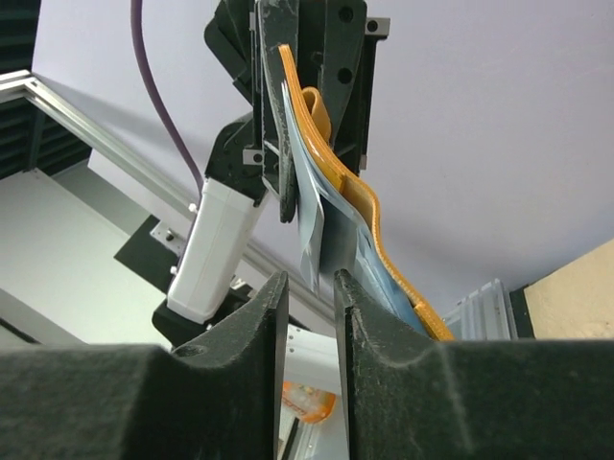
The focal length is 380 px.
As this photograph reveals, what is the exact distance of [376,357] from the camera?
0.208ft

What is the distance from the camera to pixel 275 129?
224mm

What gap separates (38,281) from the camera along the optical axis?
8.362ft

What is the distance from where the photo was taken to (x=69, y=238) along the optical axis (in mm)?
2827

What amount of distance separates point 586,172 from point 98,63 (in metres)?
0.818

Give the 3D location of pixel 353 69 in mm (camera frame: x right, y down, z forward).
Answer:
(21, -87, 197)

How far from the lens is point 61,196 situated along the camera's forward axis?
3002 millimetres

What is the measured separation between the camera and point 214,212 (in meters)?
0.359

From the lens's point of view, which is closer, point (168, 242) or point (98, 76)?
point (98, 76)

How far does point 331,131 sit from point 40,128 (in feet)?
11.293

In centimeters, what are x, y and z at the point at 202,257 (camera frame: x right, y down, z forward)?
(-11.5, 2.3, 39.3)

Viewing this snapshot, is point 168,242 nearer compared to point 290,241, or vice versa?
point 290,241

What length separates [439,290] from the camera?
29.02 inches

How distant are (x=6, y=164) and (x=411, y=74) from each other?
333.5cm

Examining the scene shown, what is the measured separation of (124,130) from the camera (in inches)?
28.92

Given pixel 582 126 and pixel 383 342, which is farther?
pixel 582 126

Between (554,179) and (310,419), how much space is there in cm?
71.0

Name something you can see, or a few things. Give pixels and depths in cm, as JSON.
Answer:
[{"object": "pale card", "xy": [309, 220], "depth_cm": 14.7}]
